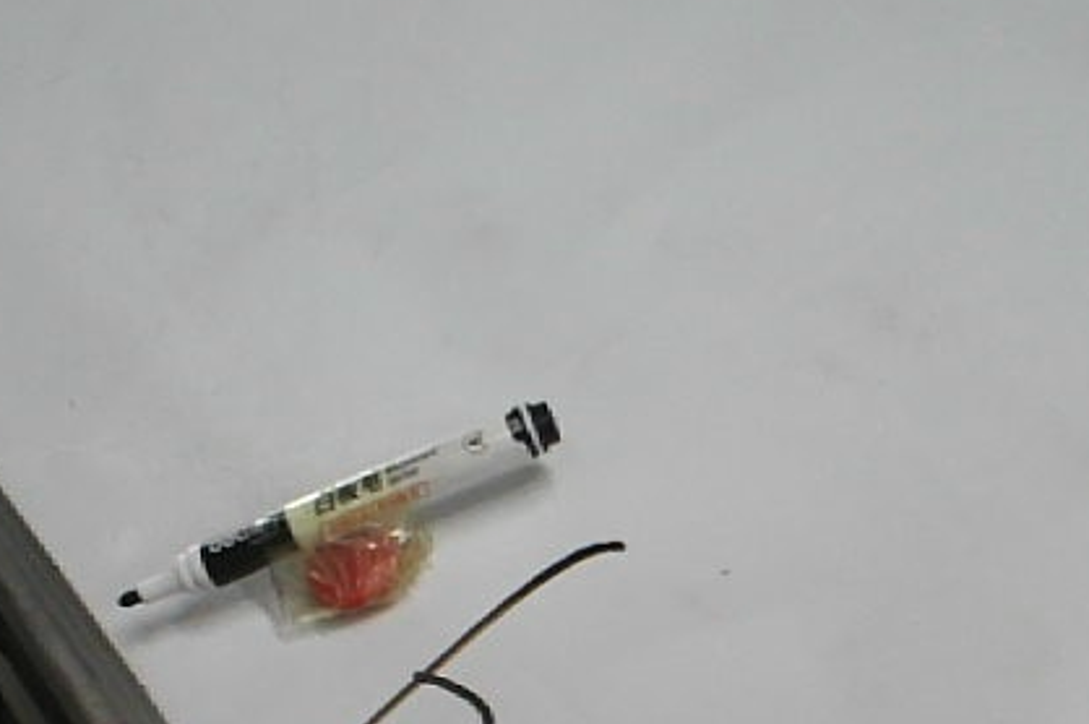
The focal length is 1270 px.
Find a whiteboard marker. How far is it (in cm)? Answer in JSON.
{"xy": [444, 467], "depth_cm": 37.3}
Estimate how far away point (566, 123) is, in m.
0.450
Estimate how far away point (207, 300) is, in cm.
46.5
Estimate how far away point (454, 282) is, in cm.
42.9
